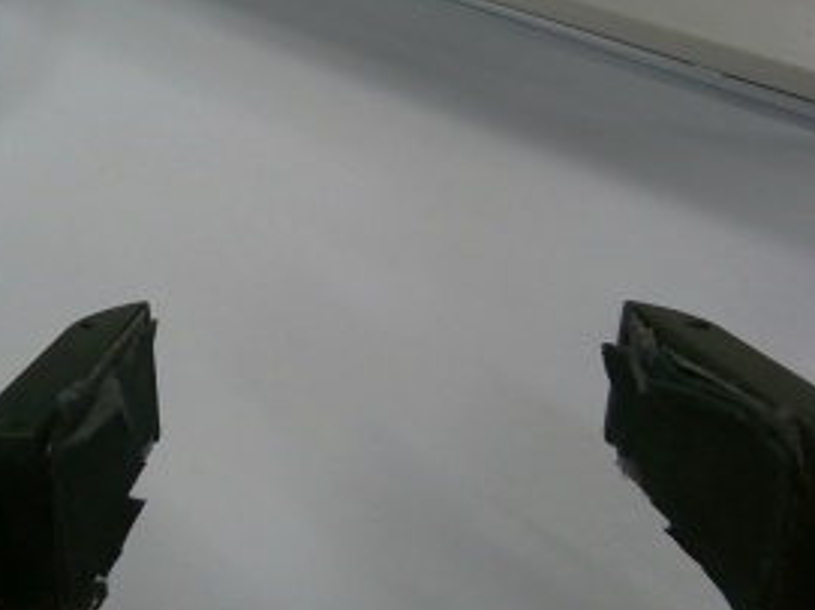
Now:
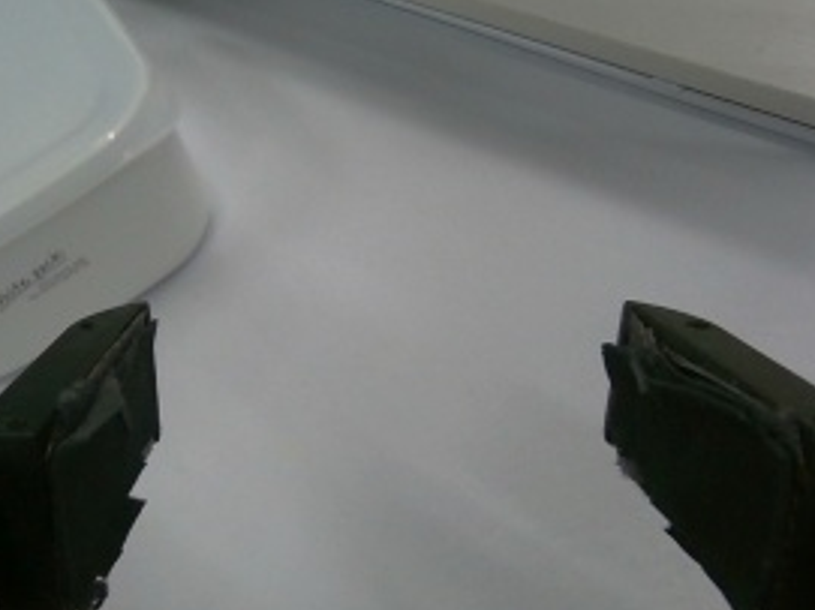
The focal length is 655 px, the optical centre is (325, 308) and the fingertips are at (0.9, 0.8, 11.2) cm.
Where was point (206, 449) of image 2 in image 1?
[201, 442]
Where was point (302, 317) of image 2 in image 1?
[296, 305]
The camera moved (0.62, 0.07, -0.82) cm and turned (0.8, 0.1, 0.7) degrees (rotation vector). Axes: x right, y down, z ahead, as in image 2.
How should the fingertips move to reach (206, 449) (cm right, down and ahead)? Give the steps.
Same point in image 1: (201, 442)
Lens distortion: small
Corrected for the turn = (201, 442) rotated by (-0.8, -0.1, -0.7) degrees = (201, 453)
Disparity in x = 201 - 206 = -5 px, too small to triangulate
Depth by eye ~ 18.8 cm
Right of the camera = (x - centre x) * depth / focal length = (206 - 325) * 18.8 / 655 = -3.4 cm
Down from the camera = (y - centre y) * depth / focal length = (449 - 308) * 18.8 / 655 = 4.0 cm
From the fingertips = (right, down, depth) - fingertips = (-3.4, 4.0, 18.8) - (0.9, 0.8, 11.2) = (-4.3, 3.2, 7.6) cm
Would the fingertips close on that exact spot? no
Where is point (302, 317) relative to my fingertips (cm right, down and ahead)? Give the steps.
Same point in image 1: (296, 305)
Lens distortion: small
Corrected for the turn = (296, 305) rotated by (-0.8, -0.1, -0.7) degrees = (295, 315)
Disparity in x = 295 - 302 = -7 px, too small to triangulate
Depth by eye ~ 20.3 cm
Right of the camera = (x - centre x) * depth / focal length = (302 - 325) * 20.3 / 655 = -0.7 cm
Down from the camera = (y - centre y) * depth / focal length = (317 - 308) * 20.3 / 655 = 0.3 cm
From the fingertips = (right, down, depth) - fingertips = (-0.7, 0.3, 20.3) - (0.9, 0.8, 11.2) = (-1.6, -0.5, 9.1) cm
Would the fingertips close on that exact spot? no
